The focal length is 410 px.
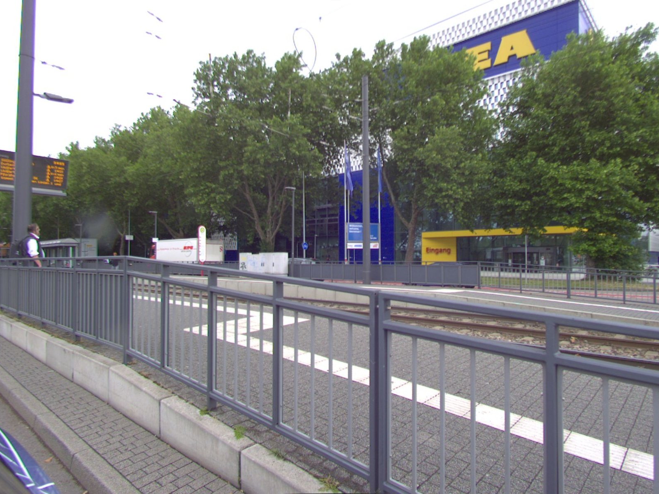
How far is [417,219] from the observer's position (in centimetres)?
3762

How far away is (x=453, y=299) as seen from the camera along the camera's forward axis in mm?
11623

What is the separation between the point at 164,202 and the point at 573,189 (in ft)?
163

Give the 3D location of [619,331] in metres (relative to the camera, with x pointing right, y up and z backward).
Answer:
(5.91, -1.67, -8.25)

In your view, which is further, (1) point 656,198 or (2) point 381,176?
(2) point 381,176

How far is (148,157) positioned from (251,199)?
1394 centimetres

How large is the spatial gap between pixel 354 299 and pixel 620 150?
2150 centimetres

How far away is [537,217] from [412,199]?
1244 cm

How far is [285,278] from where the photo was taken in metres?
21.2

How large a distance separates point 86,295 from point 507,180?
30.6m

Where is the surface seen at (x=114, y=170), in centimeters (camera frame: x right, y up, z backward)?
(-2421, 837, -4683)

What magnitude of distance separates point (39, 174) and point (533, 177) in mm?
29366

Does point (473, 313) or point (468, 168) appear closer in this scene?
point (473, 313)

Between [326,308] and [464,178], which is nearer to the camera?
[326,308]

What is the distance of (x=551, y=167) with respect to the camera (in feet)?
85.6

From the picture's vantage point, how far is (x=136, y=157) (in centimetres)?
5376

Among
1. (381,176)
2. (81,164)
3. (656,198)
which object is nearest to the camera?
(656,198)

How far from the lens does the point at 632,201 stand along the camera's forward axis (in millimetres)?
23550

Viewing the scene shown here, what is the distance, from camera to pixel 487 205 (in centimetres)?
3298

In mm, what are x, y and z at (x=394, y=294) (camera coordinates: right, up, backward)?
(2083, -1473, -12986)

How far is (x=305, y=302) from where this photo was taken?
14.5 metres

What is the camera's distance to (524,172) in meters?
29.1

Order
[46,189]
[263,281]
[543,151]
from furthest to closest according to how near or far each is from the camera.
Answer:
[543,151] → [263,281] → [46,189]
